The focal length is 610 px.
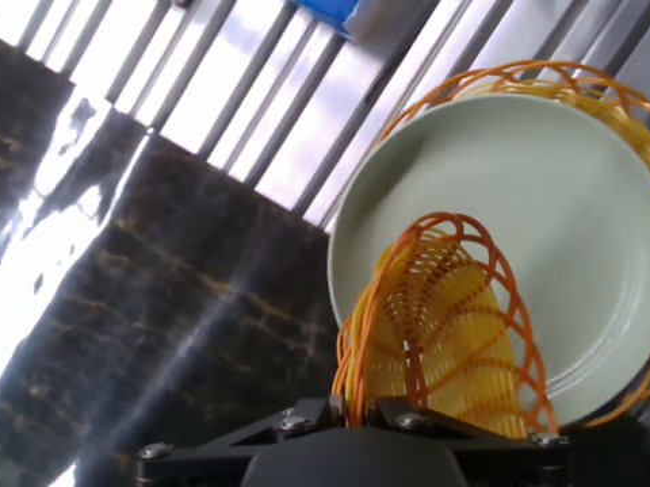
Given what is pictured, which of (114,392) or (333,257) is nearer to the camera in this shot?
(333,257)

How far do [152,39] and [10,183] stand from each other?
0.152 meters

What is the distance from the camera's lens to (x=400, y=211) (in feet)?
1.262

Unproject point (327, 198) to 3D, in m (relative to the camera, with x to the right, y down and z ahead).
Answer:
(0.001, -0.031, 0.419)

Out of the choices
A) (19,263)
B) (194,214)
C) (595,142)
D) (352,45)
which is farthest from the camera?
(19,263)

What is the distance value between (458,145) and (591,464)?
0.735 ft

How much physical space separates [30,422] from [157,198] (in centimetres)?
20.1

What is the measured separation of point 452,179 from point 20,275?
12.87 inches

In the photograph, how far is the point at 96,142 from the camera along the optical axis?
45.2 cm

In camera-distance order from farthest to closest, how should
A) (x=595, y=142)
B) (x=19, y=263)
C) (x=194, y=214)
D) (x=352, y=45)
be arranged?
(x=19, y=263) → (x=194, y=214) → (x=352, y=45) → (x=595, y=142)

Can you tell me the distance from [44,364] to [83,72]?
0.716 feet

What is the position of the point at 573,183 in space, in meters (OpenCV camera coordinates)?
(0.150, -0.036, 0.361)

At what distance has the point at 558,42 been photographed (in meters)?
0.376

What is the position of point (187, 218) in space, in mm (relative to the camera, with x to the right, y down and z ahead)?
(-97, -18, 441)

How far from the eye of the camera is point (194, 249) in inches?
17.38

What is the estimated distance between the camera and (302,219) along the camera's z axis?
0.422 meters

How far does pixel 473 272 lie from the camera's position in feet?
0.741

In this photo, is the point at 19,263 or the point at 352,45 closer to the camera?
the point at 352,45

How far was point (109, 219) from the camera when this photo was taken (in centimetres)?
45.4

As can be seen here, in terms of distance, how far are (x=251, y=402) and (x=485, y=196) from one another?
0.715 ft

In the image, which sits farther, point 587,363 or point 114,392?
point 114,392

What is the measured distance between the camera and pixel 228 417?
0.445 metres

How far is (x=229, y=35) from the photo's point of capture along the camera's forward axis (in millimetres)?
425
